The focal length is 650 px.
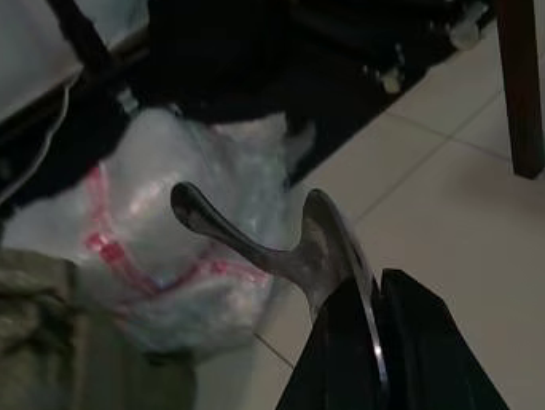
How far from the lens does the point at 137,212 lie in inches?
37.99

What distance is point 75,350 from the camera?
0.755m

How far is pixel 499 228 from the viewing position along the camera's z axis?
3.137 feet

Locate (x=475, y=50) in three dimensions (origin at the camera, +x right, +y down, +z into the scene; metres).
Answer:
(0.407, -0.309, 1.268)

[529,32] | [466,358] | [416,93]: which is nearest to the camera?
[466,358]

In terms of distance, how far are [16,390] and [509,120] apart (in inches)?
29.25

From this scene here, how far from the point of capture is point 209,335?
0.998m

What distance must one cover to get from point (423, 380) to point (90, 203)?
3.378 ft

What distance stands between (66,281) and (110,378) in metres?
0.132

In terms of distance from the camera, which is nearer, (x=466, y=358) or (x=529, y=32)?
(x=466, y=358)

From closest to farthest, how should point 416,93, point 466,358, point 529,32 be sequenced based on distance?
1. point 466,358
2. point 529,32
3. point 416,93

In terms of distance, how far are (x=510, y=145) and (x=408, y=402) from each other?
1068mm

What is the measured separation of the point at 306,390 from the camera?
0.259ft

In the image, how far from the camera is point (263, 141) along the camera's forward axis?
1.208 meters

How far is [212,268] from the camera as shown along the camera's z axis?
3.355 ft

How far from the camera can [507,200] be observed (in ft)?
3.236

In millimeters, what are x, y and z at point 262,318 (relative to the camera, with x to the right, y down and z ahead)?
(-15, 179, 1015)

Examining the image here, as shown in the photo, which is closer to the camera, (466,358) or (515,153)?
(466,358)

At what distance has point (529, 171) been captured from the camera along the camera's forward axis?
978mm

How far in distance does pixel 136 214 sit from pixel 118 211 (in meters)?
0.035

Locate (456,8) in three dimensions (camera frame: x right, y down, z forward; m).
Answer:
(0.363, -0.385, 1.250)

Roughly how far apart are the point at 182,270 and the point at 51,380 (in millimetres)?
315
